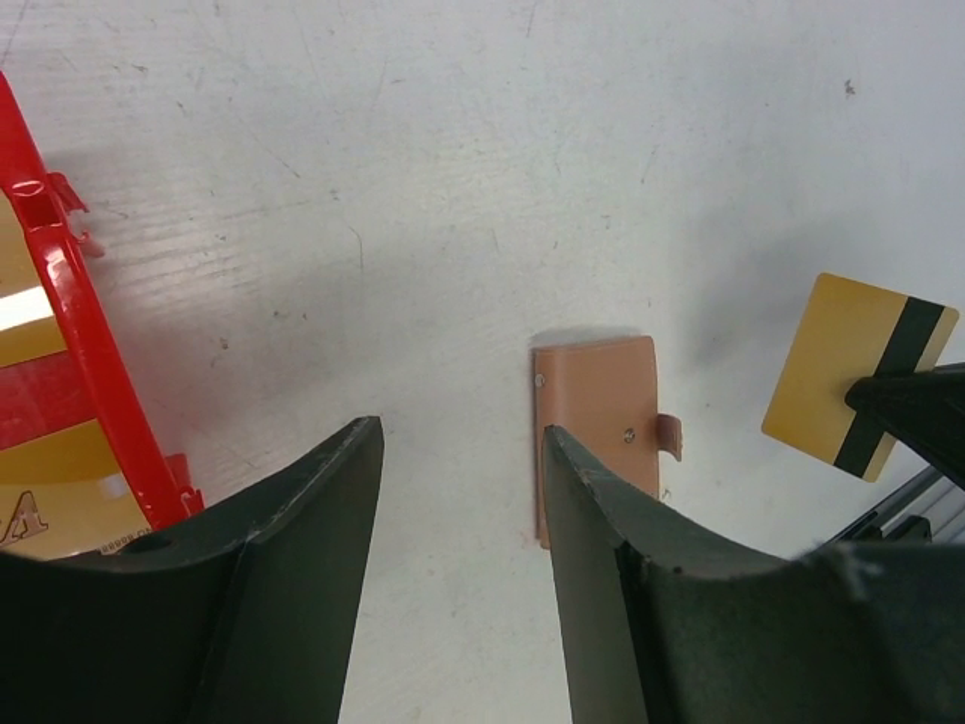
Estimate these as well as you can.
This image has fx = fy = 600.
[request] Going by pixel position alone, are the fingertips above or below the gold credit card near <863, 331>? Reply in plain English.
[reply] In the photo, the fingertips are below the gold credit card near <863, 331>.
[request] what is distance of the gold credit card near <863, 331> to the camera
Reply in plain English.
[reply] Depth: 25.1 cm.
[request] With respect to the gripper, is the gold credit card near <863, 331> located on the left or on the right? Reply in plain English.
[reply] For the gold credit card near <863, 331>, it's right.
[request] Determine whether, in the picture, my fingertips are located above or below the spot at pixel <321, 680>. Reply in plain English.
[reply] In the picture, the fingertips are above the spot at pixel <321, 680>.
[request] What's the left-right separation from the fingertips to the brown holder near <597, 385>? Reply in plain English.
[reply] 6.4 cm right, roughly.
